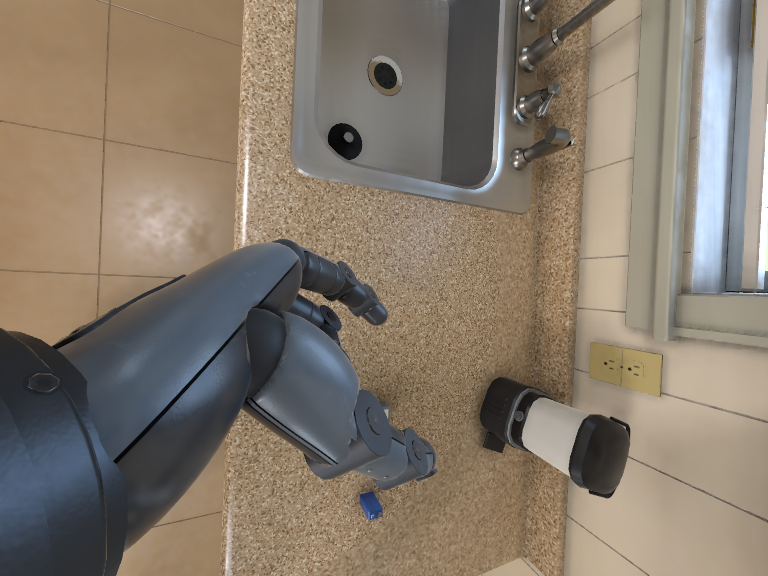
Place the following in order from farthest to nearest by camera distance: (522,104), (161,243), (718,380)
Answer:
(161,243) → (522,104) → (718,380)

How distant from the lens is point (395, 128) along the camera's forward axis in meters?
0.74

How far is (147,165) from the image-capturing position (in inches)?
45.33

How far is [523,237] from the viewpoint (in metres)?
0.69

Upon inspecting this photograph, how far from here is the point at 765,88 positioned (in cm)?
44.8

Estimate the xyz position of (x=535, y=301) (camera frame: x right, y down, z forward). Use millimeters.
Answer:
(343, 31, 703)

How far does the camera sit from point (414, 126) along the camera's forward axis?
760 mm

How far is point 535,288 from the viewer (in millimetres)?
703

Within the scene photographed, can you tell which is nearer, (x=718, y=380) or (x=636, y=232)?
(x=718, y=380)

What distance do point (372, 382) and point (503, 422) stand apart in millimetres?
262

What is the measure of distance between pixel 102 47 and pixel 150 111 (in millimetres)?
235

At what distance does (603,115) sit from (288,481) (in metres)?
0.88

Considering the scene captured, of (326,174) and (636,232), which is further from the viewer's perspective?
(636,232)

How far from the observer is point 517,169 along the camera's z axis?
2.186 feet

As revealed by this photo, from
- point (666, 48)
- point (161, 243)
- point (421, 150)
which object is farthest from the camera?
point (161, 243)

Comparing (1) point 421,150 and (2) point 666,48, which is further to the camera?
(1) point 421,150

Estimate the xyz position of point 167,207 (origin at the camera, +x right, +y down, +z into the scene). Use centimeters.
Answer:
(-82.3, -30.6, 118.0)

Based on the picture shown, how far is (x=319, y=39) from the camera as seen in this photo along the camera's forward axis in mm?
498

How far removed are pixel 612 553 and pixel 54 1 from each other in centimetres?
214.7

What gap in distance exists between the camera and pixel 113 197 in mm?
1114

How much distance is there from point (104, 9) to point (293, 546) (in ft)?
5.68

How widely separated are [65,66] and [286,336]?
1624 mm

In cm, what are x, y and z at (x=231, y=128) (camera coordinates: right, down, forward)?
(-61.9, -64.8, 126.0)
